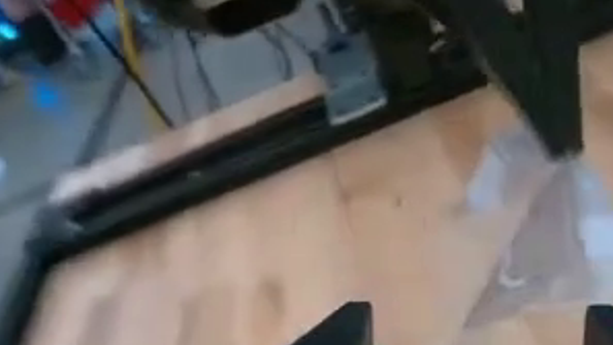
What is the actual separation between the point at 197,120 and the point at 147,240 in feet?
0.675

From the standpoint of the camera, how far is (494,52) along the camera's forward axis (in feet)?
0.565

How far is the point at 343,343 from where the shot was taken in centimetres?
8.6

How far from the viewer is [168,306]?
20.44 inches

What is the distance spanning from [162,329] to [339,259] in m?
0.139

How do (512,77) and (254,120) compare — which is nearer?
(512,77)

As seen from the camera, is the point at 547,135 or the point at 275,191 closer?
the point at 547,135

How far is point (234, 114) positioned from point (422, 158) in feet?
0.925

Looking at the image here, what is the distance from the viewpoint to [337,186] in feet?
1.804

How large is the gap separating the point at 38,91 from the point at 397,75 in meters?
4.133

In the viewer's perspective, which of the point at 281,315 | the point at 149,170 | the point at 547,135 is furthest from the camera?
the point at 149,170

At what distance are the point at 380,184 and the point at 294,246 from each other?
8.3 cm

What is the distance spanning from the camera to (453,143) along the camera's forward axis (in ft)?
1.726

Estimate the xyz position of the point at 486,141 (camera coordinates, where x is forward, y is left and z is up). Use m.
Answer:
(0.509, -0.140, 0.024)

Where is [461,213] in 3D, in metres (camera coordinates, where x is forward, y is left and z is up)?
(0.453, -0.107, -0.028)

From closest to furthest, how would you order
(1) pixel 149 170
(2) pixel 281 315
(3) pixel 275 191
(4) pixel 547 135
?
(4) pixel 547 135 → (2) pixel 281 315 → (3) pixel 275 191 → (1) pixel 149 170

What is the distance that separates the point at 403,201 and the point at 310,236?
0.246 ft

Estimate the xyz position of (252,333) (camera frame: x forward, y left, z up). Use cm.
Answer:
(45.0, 3.4, -10.7)

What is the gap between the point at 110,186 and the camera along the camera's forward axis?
27.37 inches

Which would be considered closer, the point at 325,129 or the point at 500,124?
the point at 500,124

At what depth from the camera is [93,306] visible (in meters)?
0.567

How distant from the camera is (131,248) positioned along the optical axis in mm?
616

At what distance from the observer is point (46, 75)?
4377 mm
